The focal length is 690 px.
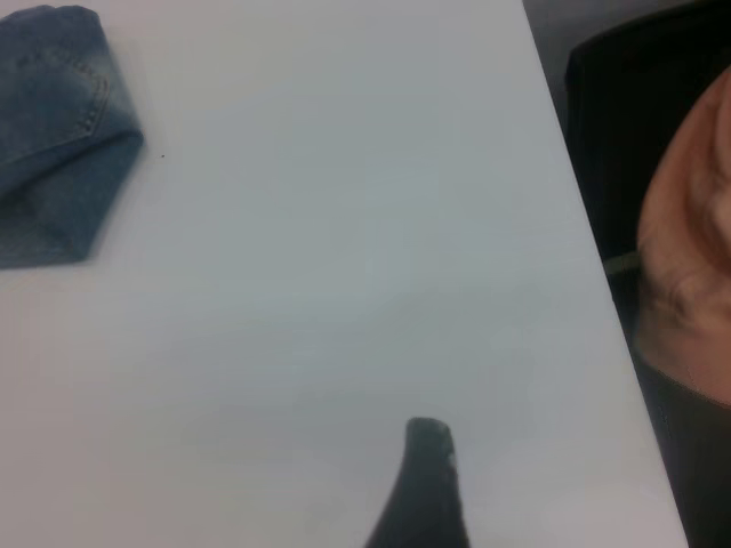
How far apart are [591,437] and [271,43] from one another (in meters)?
0.424

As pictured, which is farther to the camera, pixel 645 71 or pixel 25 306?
pixel 645 71

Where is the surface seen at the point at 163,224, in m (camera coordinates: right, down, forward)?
(-0.149, -0.042, 0.530)

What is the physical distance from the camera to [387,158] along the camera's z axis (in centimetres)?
55.3

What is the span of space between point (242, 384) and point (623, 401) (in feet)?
0.808

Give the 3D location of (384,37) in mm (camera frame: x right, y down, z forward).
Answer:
(22, -216, 620)

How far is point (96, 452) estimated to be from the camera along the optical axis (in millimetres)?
444

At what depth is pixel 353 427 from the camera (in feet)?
1.459

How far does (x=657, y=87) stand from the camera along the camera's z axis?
780mm

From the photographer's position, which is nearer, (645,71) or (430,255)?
(430,255)

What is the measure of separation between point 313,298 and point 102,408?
6.18 inches

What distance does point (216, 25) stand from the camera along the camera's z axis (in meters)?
0.637

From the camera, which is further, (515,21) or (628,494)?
(515,21)

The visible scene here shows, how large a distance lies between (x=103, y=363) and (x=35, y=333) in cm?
5.6

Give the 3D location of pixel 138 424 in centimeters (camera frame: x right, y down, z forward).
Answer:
(-14.3, 9.3, 45.2)

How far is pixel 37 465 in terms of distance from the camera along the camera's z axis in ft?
1.445

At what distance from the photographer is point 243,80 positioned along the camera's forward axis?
0.599 m

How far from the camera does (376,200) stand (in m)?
0.533

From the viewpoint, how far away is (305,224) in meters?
0.525

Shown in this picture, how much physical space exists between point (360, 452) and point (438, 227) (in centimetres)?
17.8

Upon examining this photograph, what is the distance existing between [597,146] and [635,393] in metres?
0.391
